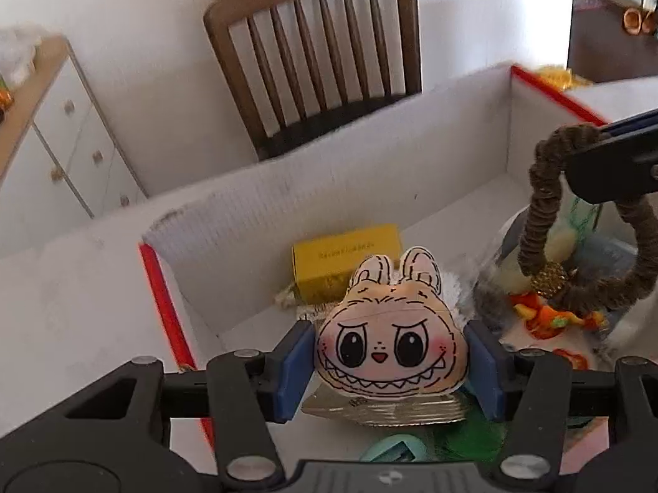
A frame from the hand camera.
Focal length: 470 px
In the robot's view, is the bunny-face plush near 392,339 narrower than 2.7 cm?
nope

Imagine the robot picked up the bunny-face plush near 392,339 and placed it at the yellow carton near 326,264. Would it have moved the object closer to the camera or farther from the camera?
farther

